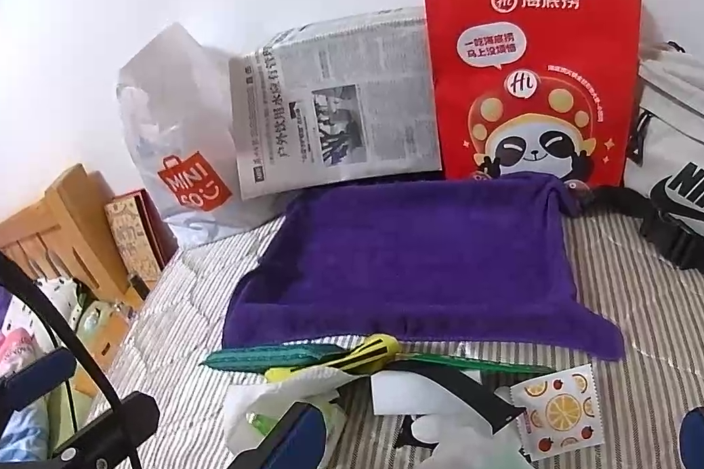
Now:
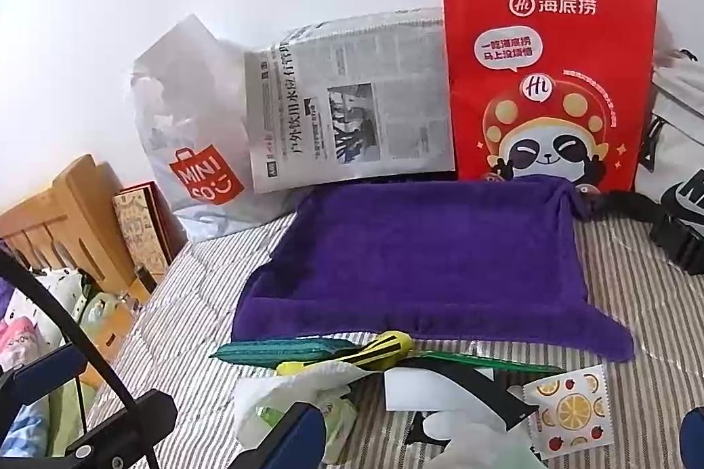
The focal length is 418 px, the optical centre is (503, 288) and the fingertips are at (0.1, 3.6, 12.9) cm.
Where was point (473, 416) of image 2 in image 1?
[460, 418]
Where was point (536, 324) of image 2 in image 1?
[526, 324]
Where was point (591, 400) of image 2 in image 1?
[580, 400]
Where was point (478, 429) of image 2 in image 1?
[464, 432]
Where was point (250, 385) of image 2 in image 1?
[239, 393]
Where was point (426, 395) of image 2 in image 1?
[413, 399]
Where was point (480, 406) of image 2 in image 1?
[467, 409]
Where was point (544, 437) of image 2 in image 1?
[533, 438]
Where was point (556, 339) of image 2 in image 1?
[546, 339]
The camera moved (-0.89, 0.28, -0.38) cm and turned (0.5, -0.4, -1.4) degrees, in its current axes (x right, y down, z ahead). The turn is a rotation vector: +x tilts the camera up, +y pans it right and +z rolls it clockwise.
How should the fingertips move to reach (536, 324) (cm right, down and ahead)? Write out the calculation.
Match in image 1: (526, 324)
Lens distortion: small
Without the rotation = (526, 324) rotated by (-0.5, 0.4, 1.4) degrees = (528, 328)
Disparity in x = 528 − 536 = -8 px, too small to triangulate
Estimated depth ≈ 36.3 cm
Right of the camera = (x − centre x) × depth / focal length = (536 − 503) × 36.3 / 418 = 2.9 cm
Down from the camera = (y − centre y) × depth / focal length = (324 − 288) × 36.3 / 418 = 3.1 cm
From the fingertips = (right, down, depth) − fingertips = (2.9, 3.1, 36.3) − (0.1, 3.6, 12.9) = (2.8, -0.5, 23.4) cm
If I closed now, would that point be between the fingertips? no
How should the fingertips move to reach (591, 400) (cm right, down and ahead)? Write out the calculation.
Match in image 1: (580, 400)
Lens distortion: small
Without the rotation = (580, 400) rotated by (-0.5, 0.4, 1.4) degrees = (580, 406)
Disparity in x = 580 − 591 = -11 px
Pixels from centre = 580 − 503 = 77 px
Depth = (focal length × move right − pixels from centre × move ahead) / disparity = (418 × (-0.89) − 77 × (-0.38)) / (-11) = (-372.02 − (-29.26)) / (-11) = -342.76 / (-11) = 31.2 cm
Right of the camera ≈ 6.8 cm
Down from the camera ≈ 8.8 cm
From the fingertips = (right, down, depth) − fingertips = (6.8, 8.8, 31.2) − (0.1, 3.6, 12.9) = (6.7, 5.2, 18.3) cm
If I closed now, would that point be between the fingertips? no
